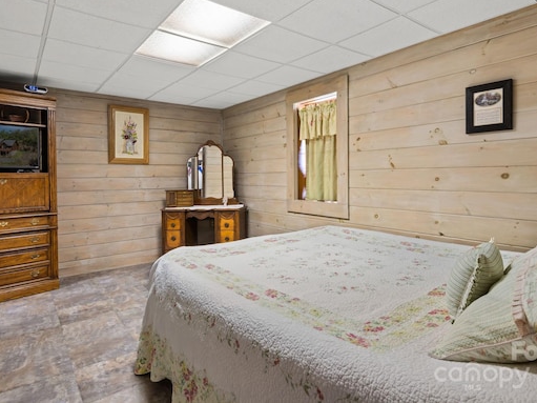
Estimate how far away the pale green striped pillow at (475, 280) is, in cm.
115.0
